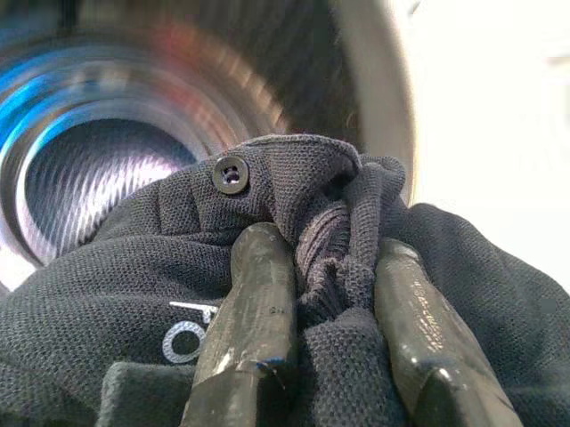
> How far away from the viewer does the knit fabric at column 106, row 293 sit? Answer in a sentence.
The knit fabric at column 106, row 293 is at a depth of 0.082 m.
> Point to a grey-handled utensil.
I'd need a view that shows the grey-handled utensil, and this one doesn't.
> Point to the small black button.
column 230, row 173
